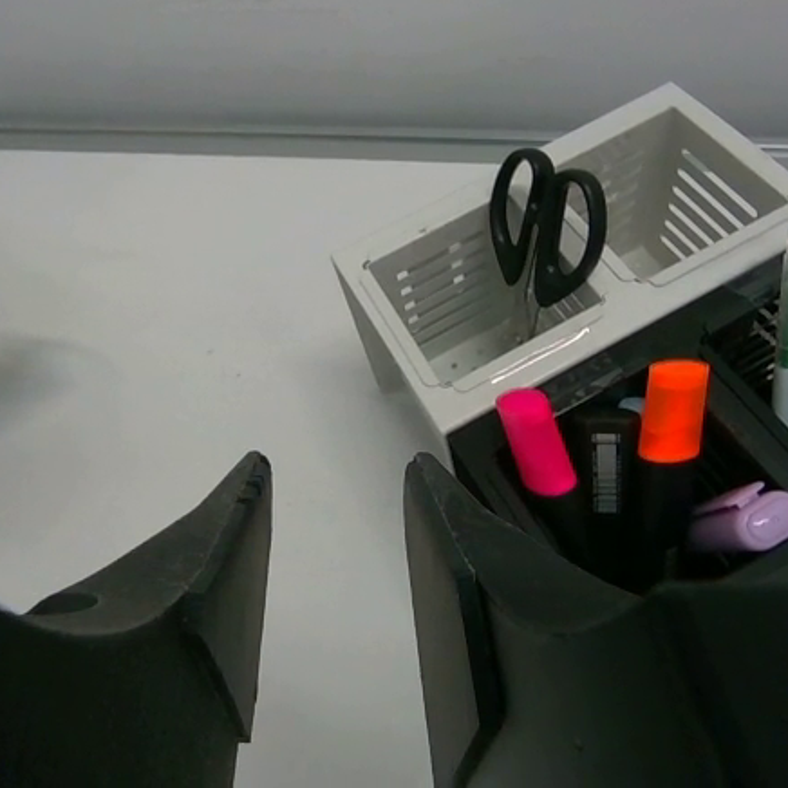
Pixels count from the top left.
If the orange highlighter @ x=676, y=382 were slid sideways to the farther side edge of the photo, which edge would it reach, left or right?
left
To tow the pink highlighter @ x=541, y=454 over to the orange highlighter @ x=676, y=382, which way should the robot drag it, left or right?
right
